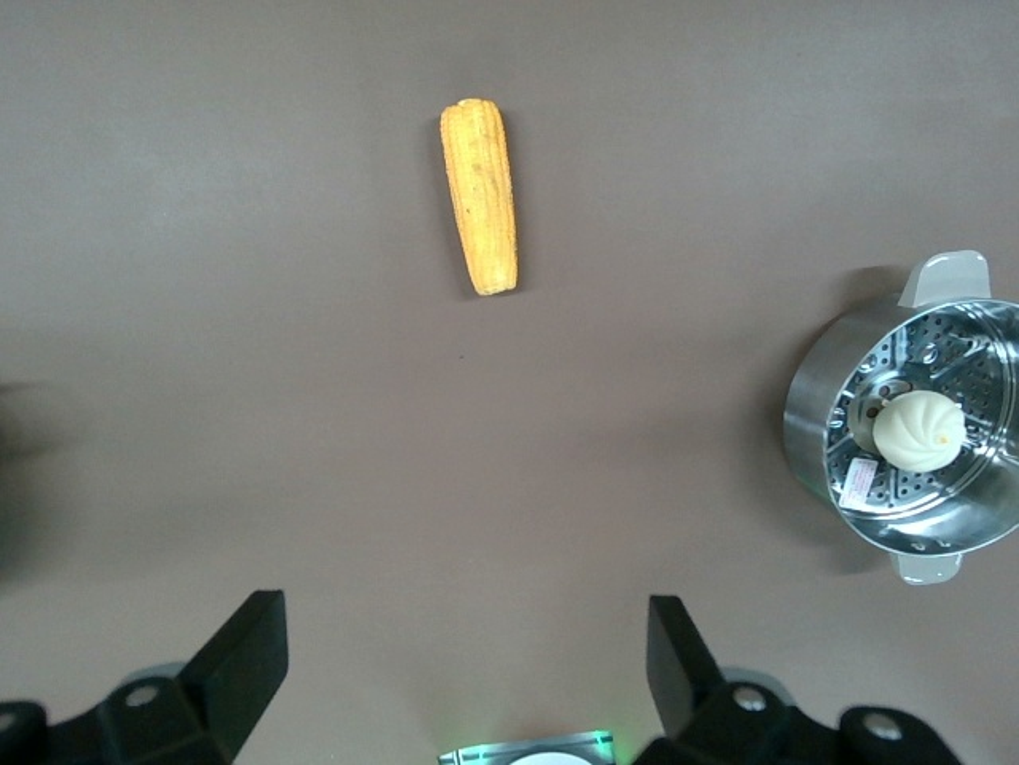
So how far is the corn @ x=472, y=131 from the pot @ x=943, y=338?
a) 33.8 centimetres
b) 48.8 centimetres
b
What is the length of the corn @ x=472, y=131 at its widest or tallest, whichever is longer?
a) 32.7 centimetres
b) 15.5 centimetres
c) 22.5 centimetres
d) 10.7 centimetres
b
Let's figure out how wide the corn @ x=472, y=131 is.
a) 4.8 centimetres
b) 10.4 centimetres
a
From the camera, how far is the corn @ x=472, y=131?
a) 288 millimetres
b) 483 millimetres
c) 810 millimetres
b
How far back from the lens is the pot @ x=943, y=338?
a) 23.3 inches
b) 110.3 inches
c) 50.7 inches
a
